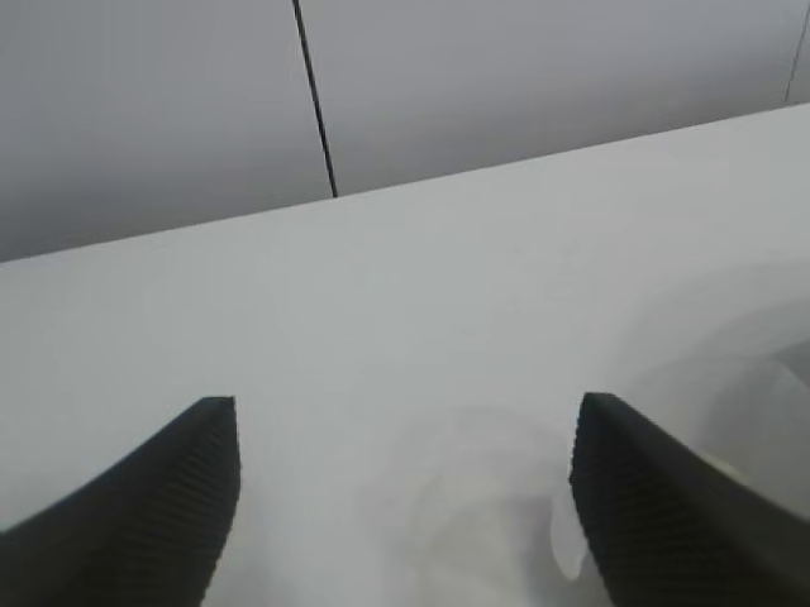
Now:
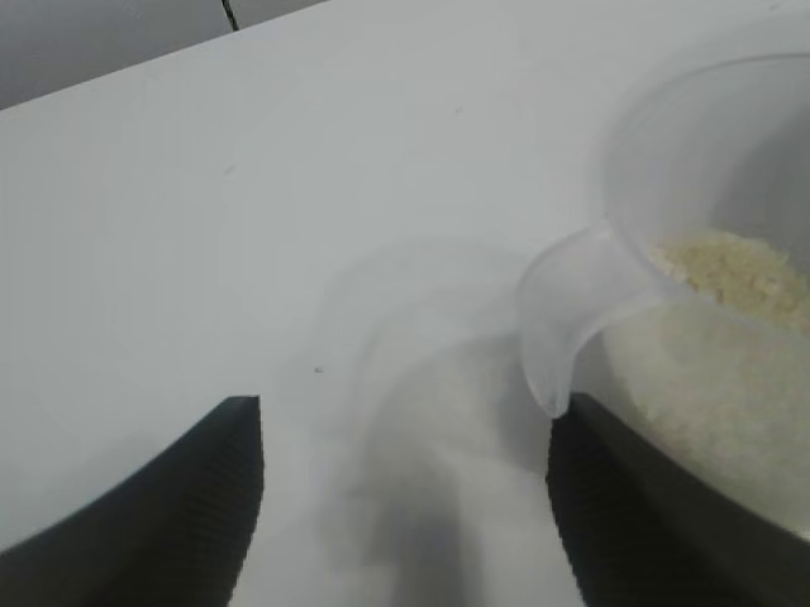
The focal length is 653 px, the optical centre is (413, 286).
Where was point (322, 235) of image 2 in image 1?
[396, 391]
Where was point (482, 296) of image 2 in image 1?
[519, 462]
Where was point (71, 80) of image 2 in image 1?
[198, 221]
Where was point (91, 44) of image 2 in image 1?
[220, 196]
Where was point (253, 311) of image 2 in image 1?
[338, 448]
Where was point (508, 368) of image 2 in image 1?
[534, 526]
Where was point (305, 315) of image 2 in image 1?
[378, 457]
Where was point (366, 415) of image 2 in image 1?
[420, 548]
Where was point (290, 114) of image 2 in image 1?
[377, 283]
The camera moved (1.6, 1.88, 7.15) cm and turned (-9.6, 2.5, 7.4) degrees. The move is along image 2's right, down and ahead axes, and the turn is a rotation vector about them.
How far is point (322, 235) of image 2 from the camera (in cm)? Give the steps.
In image 1: (396, 391)
Lens distortion: small
Corrected for the turn = (396, 391) rotated by (9.6, -2.5, -7.4) degrees = (374, 284)
Shift in x = 374 - 322 = 52 px
Pixels from centre = 374 - 413 = -39 px
Depth = (focal length × move right - pixels from centre × move ahead) / shift = (653 × 1.6 - (-39) × 7.15) / 52 = (1044.8 - (-278.85)) / 52 = 1323.65 / 52 = 25.5 cm
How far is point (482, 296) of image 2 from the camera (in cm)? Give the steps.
In image 1: (519, 462)
Lens distortion: small
Corrected for the turn = (519, 462) rotated by (9.6, -2.5, -7.4) degrees = (501, 336)
Shift in y = 336 - 296 = 40 px
Pixels from centre = 336 - 286 = 50 px
Depth = (focal length × move down - pixels from centre × move ahead) / shift = (653 × 1.88 - 50 × 7.15) / 40 = (1227.64 - 357.5) / 40 = 870.14 / 40 = 21.8 cm
